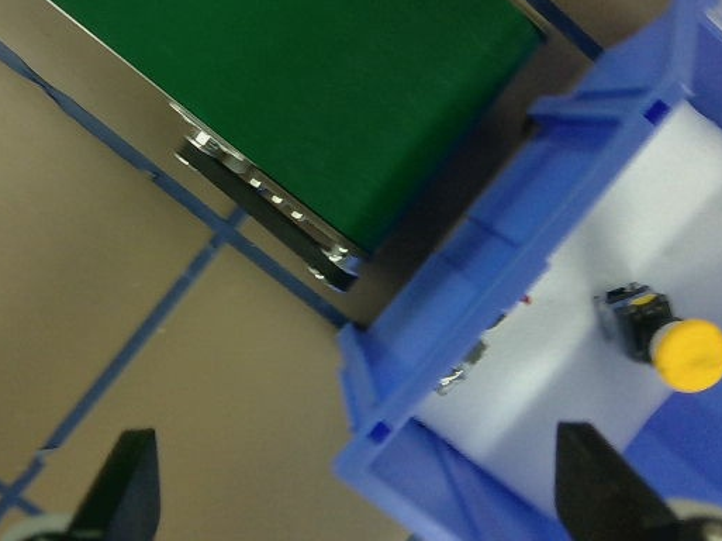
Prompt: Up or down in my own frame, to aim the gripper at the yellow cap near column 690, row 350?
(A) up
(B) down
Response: B

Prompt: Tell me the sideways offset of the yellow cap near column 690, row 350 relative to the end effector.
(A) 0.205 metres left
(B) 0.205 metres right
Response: B

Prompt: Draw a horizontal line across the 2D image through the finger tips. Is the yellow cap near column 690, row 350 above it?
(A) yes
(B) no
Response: A

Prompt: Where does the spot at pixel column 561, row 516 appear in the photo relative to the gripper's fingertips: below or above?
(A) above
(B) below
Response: B

